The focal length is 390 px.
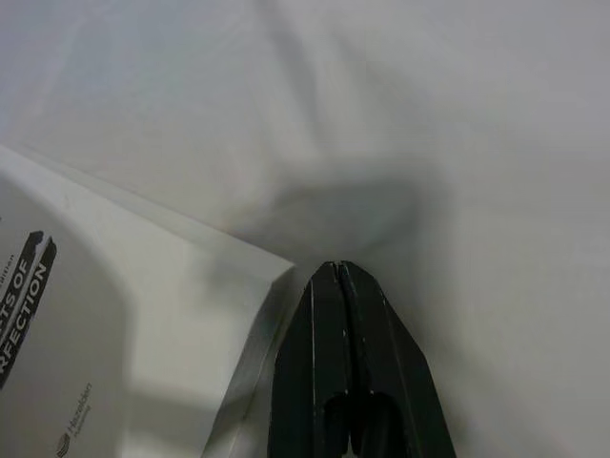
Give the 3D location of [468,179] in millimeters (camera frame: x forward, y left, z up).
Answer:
(95, -41, 11)

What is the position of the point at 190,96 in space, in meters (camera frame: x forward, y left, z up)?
(0.139, 0.041, 0.047)

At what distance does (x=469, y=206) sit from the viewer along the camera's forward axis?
0.307ft

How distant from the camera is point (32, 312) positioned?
125 millimetres

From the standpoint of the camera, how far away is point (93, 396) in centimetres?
10.7

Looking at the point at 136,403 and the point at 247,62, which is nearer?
the point at 136,403

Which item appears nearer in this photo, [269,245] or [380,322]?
[380,322]

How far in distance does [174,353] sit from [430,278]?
6.8cm

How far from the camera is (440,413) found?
0.203ft

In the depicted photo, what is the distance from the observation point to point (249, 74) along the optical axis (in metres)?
0.13

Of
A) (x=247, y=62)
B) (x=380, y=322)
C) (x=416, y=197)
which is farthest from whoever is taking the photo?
(x=247, y=62)

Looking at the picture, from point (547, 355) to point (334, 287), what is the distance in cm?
4.8

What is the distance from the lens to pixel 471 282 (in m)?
0.09

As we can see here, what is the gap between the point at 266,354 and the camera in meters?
0.10

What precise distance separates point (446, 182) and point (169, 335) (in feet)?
0.27

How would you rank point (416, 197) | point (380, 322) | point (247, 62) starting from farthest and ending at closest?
point (247, 62) > point (416, 197) > point (380, 322)

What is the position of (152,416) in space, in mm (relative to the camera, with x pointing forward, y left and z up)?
(98, 39, -49)

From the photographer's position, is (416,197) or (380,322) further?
(416,197)

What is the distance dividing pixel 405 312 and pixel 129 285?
0.08 metres

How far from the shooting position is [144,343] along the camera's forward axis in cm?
10.4

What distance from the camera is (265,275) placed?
0.325ft

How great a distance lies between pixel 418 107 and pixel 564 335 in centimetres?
6.5

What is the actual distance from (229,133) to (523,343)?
0.10 meters
